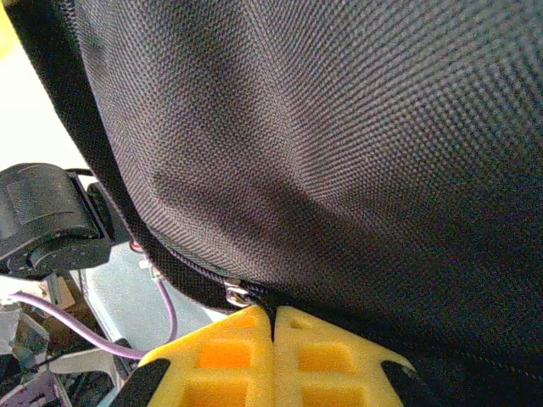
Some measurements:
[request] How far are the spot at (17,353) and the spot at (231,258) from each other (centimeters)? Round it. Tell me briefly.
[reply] It's about 272 cm.
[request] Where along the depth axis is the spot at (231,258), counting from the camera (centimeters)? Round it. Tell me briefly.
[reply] It's roughly 10 cm from the lens.
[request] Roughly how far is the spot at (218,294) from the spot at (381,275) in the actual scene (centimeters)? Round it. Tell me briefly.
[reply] The distance is about 6 cm.
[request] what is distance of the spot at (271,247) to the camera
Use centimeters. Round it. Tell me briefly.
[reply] Somewhere near 9 cm.
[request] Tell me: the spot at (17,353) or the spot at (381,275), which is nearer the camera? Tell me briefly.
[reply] It looks like the spot at (381,275) is nearer.
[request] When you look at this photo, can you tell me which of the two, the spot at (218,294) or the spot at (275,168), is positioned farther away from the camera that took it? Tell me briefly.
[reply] The spot at (218,294) is the more distant one.
